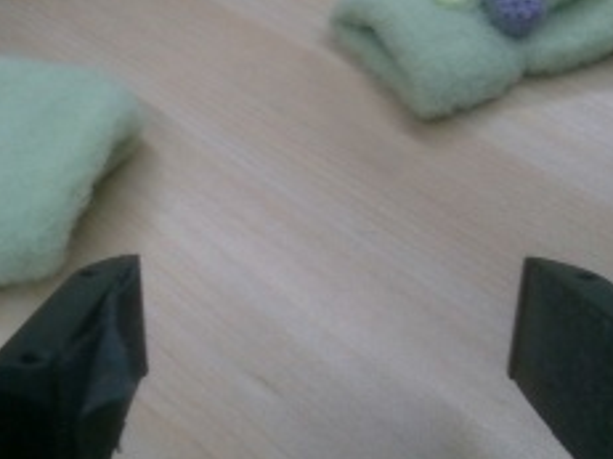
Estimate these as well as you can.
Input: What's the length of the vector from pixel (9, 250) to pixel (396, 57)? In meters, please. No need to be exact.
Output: Somewhere around 0.12 m.
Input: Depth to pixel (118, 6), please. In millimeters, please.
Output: About 218 mm from the camera.
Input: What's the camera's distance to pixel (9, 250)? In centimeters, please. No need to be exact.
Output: That's 14 cm.
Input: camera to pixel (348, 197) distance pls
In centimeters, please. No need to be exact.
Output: Approximately 17 cm.
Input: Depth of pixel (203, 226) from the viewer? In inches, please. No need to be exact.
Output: It's about 6 in away.
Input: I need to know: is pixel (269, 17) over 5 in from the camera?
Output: yes
